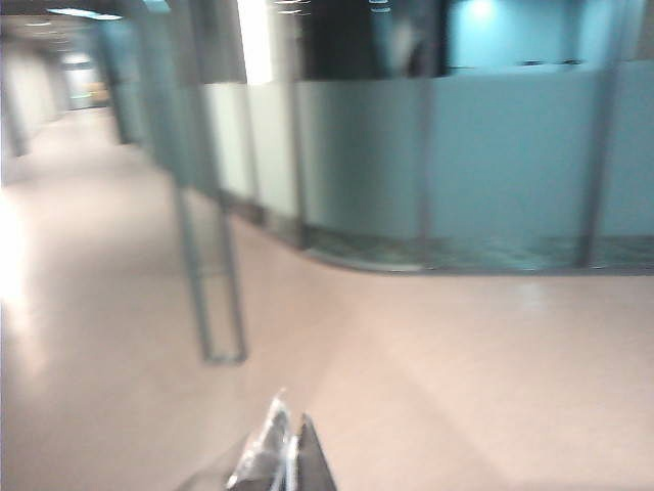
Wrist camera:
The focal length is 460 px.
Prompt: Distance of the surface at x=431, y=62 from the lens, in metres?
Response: Somewhere near 2.49 m.

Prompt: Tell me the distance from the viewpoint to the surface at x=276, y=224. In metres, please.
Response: I'd say 3.50 m.

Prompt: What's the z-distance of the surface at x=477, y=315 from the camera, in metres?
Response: 2.41 m, roughly.

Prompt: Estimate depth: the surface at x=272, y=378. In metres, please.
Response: I'd say 2.00 m.

